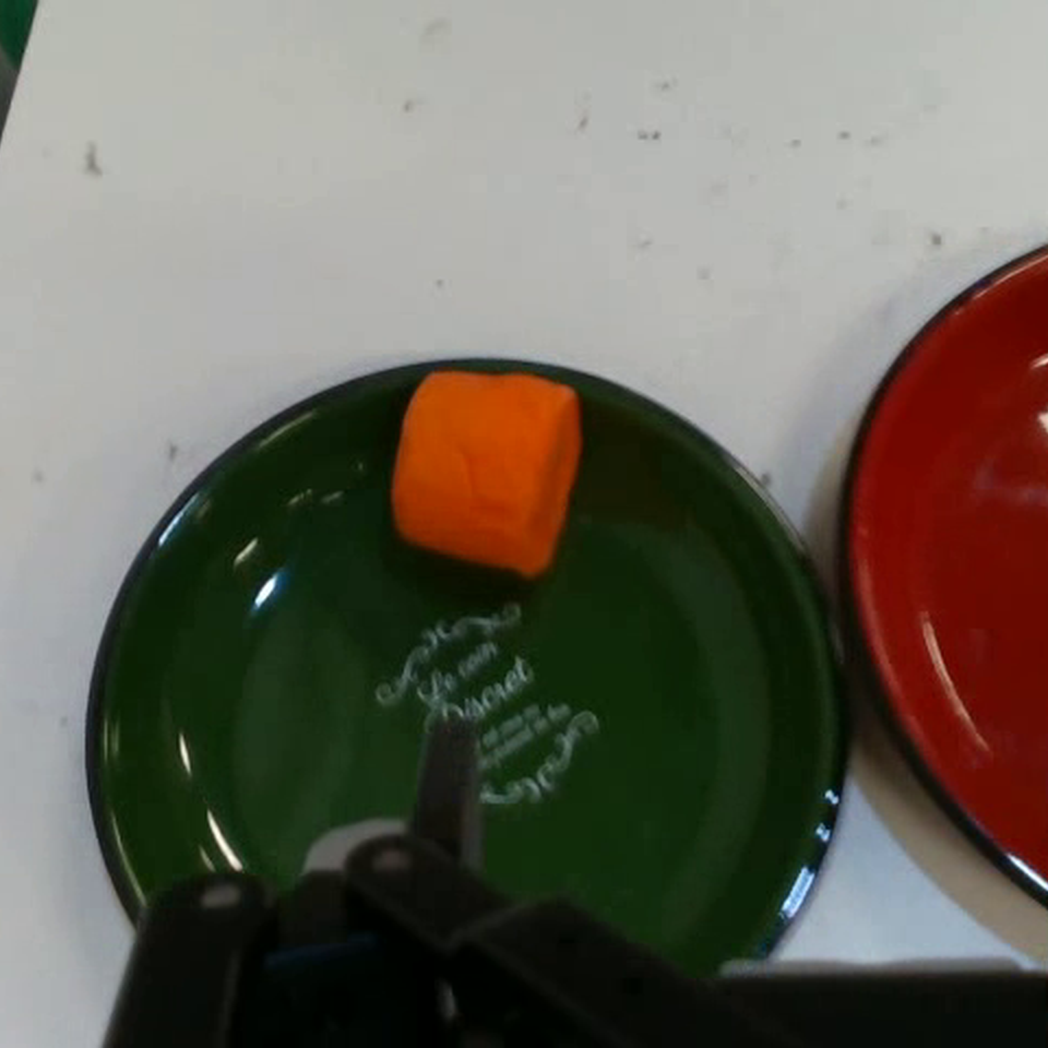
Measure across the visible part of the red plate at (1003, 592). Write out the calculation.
Physical span ≈ 19.8 cm
Edges: (1029, 254), (1029, 891)
Apparent span = 891 - 254 = 637 px
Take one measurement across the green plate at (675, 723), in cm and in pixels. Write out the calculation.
Physical span ≈ 21.8 cm
Edges: (108, 623), (839, 686)
Apparent span = √((839 - 108)² + (686 - 623)²) = 734 px
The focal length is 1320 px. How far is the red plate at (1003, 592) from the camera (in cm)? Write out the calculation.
Distance = focal length × physical span / apparent span = 1320 × 19.8 / 637 = 41.0 cm
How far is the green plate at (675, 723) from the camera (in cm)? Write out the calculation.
Distance = focal length × physical span / apparent span = 1320 × 21.8 / 734 = 39.2 cm
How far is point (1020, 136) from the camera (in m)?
0.488
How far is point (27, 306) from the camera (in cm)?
48.6
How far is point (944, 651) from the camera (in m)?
0.409
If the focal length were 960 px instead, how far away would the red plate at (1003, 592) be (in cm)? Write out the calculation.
Distance = focal length × physical span / apparent span = 960 × 19.8 / 637 = 29.8 cm
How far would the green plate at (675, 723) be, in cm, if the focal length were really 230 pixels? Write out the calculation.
Distance = focal length × physical span / apparent span = 230 × 21.8 / 734 = 6.8 cm
